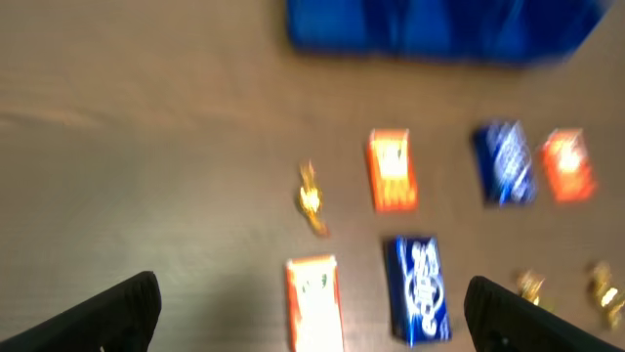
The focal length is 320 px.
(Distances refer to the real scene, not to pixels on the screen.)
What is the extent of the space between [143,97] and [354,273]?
227 millimetres

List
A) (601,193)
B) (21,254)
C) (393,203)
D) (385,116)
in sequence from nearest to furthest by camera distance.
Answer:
(21,254)
(393,203)
(385,116)
(601,193)

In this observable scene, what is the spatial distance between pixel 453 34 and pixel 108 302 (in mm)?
368

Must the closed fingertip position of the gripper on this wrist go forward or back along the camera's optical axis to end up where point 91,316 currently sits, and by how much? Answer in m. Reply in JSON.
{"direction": "back", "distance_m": 0.024}

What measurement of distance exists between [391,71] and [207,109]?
19.2 cm

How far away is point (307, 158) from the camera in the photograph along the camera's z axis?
278 millimetres

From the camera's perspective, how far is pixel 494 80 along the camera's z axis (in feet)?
1.195

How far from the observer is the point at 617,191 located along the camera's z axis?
0.349m

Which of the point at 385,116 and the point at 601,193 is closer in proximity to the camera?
the point at 385,116

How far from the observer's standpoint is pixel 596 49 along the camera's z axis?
432 mm

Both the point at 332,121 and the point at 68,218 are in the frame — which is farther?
the point at 332,121

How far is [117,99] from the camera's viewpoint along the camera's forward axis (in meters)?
0.259

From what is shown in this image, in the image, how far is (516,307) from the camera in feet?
0.238

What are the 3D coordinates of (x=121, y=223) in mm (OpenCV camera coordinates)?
(-134, 34, 229)

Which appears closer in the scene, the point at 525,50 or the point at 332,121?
the point at 332,121

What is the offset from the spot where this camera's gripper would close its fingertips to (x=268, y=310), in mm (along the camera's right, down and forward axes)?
(-28, 62, 135)

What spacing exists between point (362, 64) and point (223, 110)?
15.3 centimetres

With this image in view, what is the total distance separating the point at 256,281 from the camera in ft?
0.776

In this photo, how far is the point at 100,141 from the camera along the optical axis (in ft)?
0.803

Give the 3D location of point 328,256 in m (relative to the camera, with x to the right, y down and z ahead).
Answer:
(0.019, 0.064, 0.254)

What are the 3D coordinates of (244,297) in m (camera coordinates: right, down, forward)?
(-0.044, 0.088, 0.231)

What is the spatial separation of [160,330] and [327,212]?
0.485ft

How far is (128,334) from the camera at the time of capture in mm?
88

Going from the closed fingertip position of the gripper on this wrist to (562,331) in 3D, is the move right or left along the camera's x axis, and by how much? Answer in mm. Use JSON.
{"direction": "right", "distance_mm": 51}

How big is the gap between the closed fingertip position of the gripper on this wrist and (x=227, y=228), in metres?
0.159

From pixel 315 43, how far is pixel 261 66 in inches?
2.18

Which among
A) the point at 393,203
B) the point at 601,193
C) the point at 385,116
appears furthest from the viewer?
the point at 601,193
